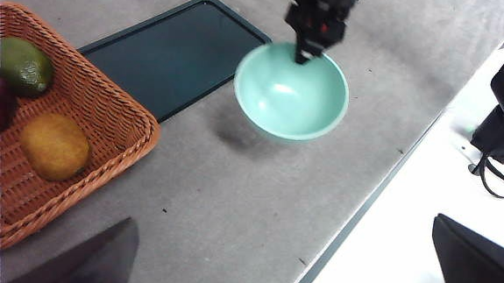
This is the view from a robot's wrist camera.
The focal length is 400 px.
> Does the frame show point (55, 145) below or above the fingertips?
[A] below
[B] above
B
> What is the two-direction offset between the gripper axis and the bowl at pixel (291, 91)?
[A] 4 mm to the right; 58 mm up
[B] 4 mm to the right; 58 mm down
B
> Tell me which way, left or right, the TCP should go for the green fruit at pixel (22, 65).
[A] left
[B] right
A
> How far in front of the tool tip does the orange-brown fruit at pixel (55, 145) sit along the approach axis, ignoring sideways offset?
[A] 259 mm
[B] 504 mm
A
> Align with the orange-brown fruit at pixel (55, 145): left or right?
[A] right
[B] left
B
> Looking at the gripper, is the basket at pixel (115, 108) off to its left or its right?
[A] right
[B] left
B
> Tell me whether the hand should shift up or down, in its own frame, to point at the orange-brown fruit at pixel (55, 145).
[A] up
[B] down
B
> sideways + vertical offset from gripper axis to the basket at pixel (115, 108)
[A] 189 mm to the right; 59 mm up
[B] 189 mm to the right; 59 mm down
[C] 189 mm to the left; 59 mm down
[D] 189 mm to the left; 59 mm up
C
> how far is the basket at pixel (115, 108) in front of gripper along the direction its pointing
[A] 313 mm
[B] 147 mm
A
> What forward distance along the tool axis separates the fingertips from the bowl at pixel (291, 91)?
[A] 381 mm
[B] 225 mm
A
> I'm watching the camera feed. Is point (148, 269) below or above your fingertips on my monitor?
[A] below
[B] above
A
